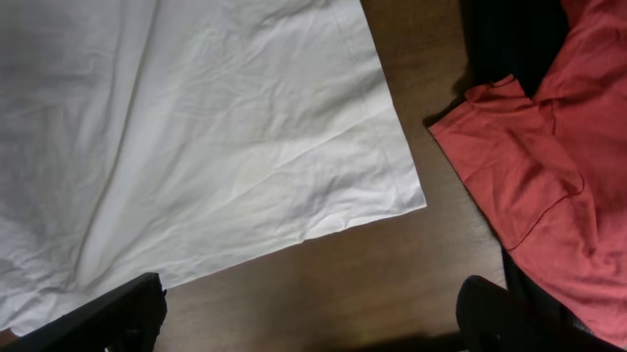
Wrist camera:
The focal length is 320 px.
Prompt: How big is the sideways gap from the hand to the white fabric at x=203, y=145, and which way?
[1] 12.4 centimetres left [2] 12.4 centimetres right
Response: 1

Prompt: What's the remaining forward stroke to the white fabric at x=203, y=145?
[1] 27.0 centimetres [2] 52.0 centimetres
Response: 1

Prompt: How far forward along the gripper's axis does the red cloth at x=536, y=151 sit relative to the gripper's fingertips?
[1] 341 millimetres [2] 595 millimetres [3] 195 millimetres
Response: 3

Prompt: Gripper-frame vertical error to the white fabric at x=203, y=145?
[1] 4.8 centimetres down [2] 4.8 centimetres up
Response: 1

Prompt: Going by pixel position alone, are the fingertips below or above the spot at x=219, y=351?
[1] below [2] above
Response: 2

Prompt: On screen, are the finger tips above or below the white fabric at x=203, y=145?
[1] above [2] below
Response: 2

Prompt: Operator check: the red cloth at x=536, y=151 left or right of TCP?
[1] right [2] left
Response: 1

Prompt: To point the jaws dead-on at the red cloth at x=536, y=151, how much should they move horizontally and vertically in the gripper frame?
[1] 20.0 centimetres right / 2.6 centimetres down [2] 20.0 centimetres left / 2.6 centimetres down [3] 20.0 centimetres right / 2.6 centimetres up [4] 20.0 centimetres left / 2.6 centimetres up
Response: 1

